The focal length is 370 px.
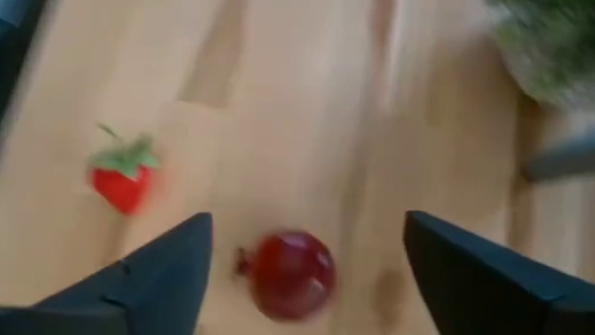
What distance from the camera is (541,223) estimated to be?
22.7 centimetres

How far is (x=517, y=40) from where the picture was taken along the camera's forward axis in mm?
185

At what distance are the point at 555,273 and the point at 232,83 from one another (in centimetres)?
19.8

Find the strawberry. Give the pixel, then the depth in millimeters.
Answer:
[120,179], 192 millimeters

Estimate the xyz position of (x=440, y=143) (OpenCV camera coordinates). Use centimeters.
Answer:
(8.8, -1.5, 23.3)

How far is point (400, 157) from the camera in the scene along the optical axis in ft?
0.753

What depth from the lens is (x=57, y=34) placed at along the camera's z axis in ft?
0.758

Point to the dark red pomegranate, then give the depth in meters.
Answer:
(290, 275), 0.178 meters

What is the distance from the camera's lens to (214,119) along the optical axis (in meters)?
0.227

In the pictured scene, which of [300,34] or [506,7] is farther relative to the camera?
[300,34]

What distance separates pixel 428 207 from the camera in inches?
8.85

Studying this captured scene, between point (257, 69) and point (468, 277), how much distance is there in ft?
0.620

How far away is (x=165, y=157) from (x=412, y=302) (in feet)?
0.544

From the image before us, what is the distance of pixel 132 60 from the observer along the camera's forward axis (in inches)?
9.08

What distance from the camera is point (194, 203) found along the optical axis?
0.709 ft

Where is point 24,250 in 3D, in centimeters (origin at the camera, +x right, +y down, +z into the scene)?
(-15.7, 4.8, 20.5)

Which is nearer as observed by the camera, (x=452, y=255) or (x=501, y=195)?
(x=452, y=255)

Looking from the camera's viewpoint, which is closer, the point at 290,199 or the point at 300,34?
the point at 290,199

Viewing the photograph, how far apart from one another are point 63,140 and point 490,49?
27.7 centimetres
